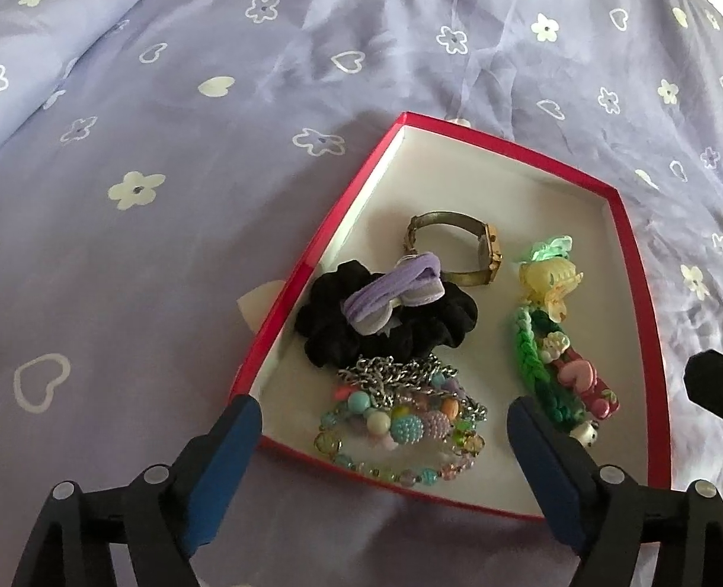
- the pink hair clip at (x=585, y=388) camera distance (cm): 15
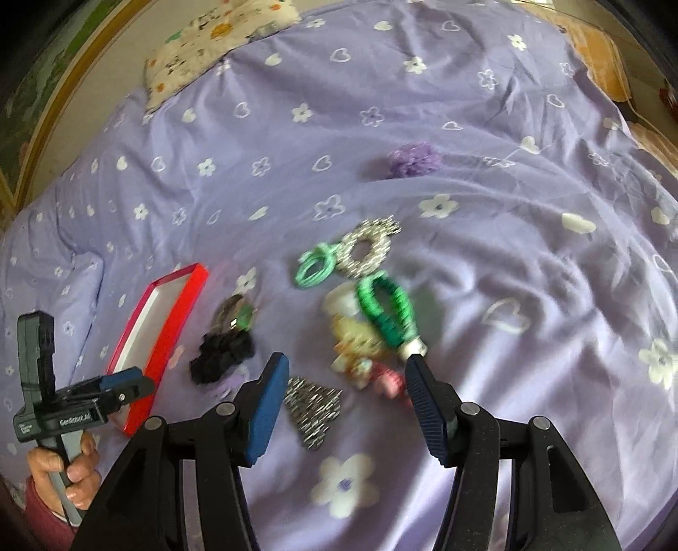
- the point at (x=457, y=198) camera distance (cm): 25
